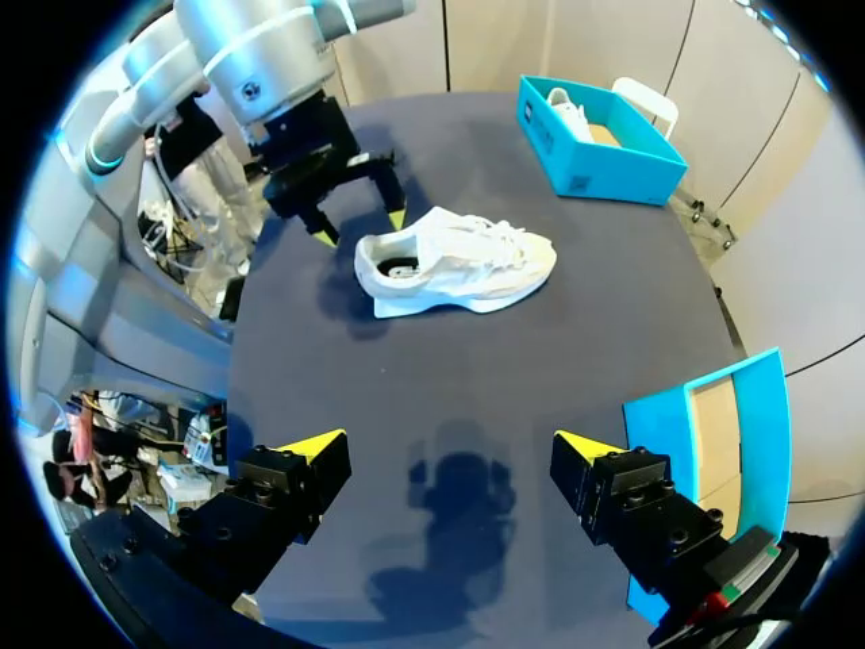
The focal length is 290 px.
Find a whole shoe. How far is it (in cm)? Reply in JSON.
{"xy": [453, 264], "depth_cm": 32.7}
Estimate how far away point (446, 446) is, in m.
0.352
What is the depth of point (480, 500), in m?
0.324
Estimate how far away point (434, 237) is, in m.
0.348
